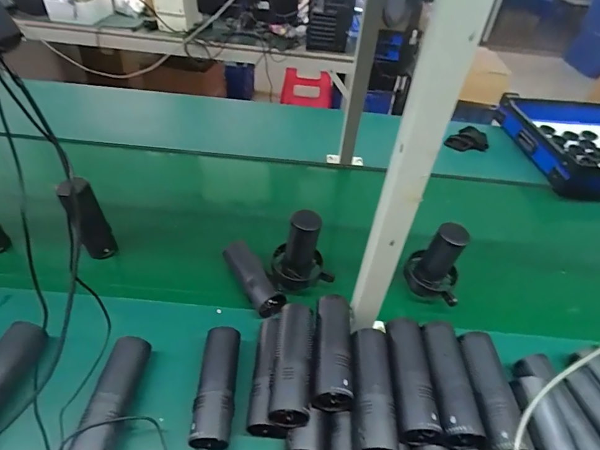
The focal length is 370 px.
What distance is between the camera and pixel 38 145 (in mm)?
1046

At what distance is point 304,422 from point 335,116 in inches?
40.27

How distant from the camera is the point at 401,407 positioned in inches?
18.72

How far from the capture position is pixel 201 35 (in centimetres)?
173.9

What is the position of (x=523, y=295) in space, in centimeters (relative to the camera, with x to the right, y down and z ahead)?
(51.1, 16.1, 85.2)

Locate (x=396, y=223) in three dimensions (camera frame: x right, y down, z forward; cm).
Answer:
(12.0, -0.2, 46.3)

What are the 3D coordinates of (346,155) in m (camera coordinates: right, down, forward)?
(0.131, -0.195, 1.045)

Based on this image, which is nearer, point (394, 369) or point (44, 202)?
point (394, 369)

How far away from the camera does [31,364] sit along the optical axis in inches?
20.95

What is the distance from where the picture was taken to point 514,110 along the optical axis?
1293mm

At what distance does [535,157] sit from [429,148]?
0.946 m

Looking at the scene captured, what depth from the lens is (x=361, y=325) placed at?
567mm

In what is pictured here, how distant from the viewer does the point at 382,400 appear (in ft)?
1.565

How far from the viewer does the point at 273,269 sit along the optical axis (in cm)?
69.9

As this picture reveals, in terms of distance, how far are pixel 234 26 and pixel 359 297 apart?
1703 mm

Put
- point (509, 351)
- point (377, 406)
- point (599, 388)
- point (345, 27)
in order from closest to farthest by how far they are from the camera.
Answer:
point (377, 406), point (599, 388), point (509, 351), point (345, 27)

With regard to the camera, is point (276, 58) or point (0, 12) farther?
point (276, 58)

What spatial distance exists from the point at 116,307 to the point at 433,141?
22.75 inches

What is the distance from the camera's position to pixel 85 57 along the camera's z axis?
6.593ft

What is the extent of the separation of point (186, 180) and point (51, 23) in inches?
52.18

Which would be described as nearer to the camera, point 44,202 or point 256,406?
point 256,406

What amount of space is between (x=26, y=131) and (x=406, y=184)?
3.514 feet

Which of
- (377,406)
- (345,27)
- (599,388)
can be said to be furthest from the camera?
(345,27)
